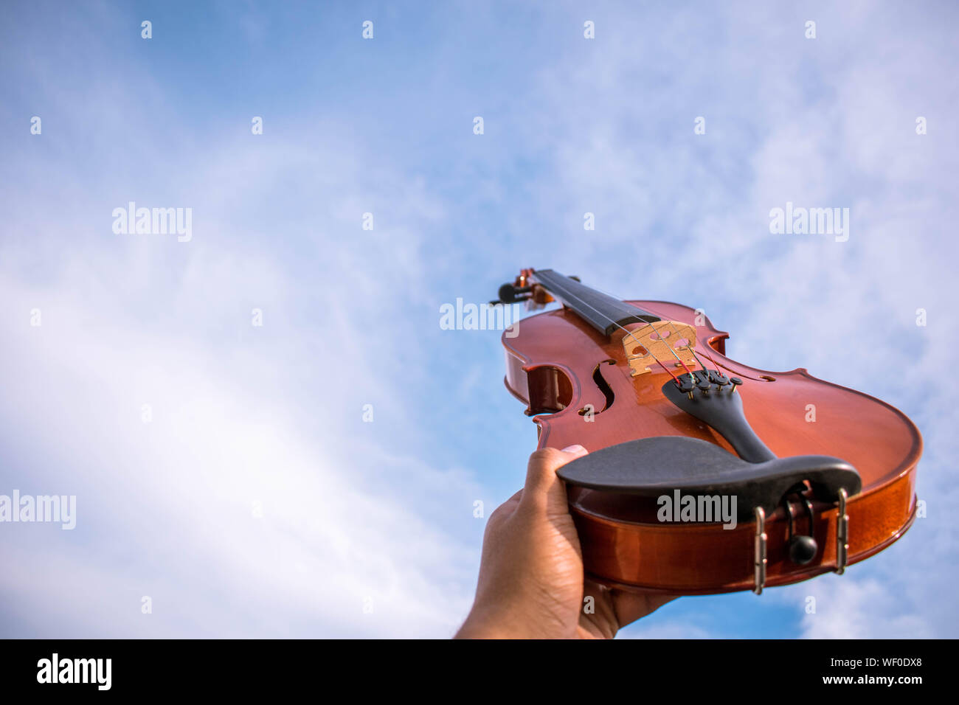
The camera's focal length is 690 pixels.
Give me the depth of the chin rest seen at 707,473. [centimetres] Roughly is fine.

Somewhere near 35 cm.

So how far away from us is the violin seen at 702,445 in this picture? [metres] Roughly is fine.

Its depth is about 0.38 m.

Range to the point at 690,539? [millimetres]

352 mm or so.

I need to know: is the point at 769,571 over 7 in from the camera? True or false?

true

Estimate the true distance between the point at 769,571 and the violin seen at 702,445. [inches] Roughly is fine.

About 3 in.

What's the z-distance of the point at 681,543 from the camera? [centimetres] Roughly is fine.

Looks like 35 cm.

